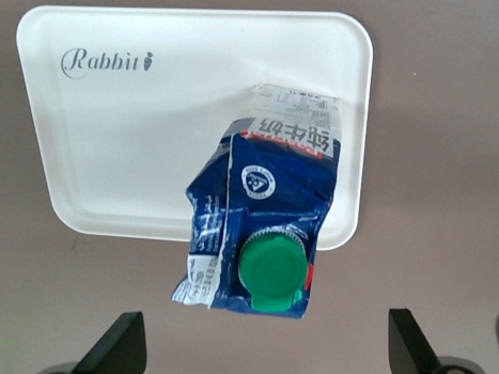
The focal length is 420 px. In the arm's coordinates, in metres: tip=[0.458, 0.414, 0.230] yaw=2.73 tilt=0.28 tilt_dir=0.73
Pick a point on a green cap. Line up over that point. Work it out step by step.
Green cap: pixel (274, 265)
Spot straight below the gripper: (275, 280)
Offset right in the image ≈ -0.001 m
Offset up in the image ≈ 0.007 m
Image right, in the arm's axes = (cos(yaw), sin(yaw)) = (cos(2.73), sin(2.73)) = (-0.916, 0.400)
Image up, in the arm's axes = (-sin(yaw), cos(yaw)) = (-0.400, -0.916)
Move = offset right × image right + offset up × image up = -0.001 × (-0.916, 0.400) + 0.007 × (-0.400, -0.916) = (-0.002, -0.007) m
New position = tip + move = (0.458, 0.414) + (-0.002, -0.007) = (0.456, 0.407) m
Distance to move = √((-0.002)² + (-0.007)²) = 0.007 m
Lined up before moving (within 0.02 m)? 0.007 < 0.02, so yes
